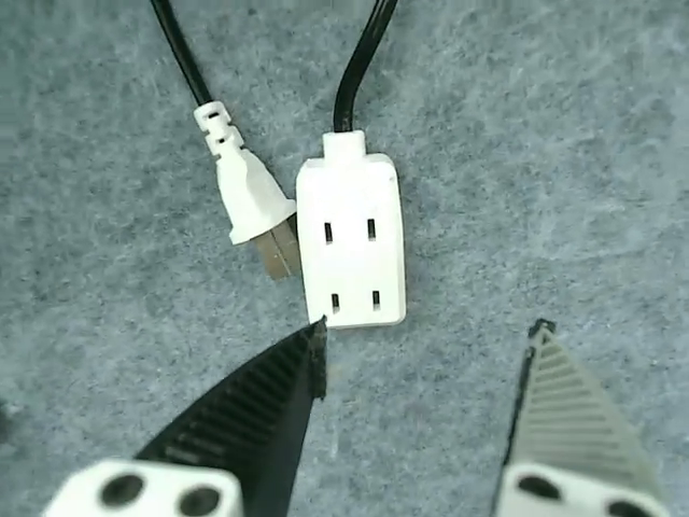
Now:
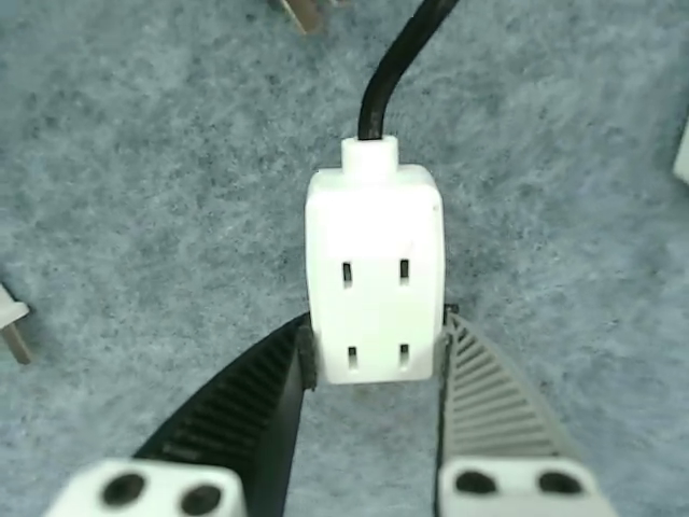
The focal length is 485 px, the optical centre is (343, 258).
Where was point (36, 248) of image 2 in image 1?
[312, 133]
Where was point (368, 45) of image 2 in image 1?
out of view
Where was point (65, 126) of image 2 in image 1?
out of view
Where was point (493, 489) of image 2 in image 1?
on the gripper
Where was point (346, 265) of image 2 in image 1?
moved
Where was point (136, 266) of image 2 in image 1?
[414, 136]
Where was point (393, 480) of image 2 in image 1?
[666, 359]
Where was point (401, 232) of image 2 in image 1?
moved
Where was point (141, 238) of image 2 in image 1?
[424, 100]
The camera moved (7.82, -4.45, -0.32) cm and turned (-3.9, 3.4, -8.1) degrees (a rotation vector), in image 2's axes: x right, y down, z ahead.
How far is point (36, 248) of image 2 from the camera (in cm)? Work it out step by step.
Match in image 1: (312, 133)
Lens distortion: small
Corrected for the turn = (312, 133) rotated by (3.9, -3.4, 8.1) degrees = (303, 91)
Disparity in x = 303 - 36 = 267 px
Pixels from centre = 303 - 343 = -40 px
Depth = (focal length × move right - pixels from centre × move ahead) / disparity = (485 × 7.82 - (-40) × (-0.32)) / 267 = (3792.7 - 12.8) / 267 = 3779.9 / 267 = 14.2 cm
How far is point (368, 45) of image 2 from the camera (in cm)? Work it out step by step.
Match in image 1: out of view, so can't triangulate
Estimated depth ≈ 11.1 cm
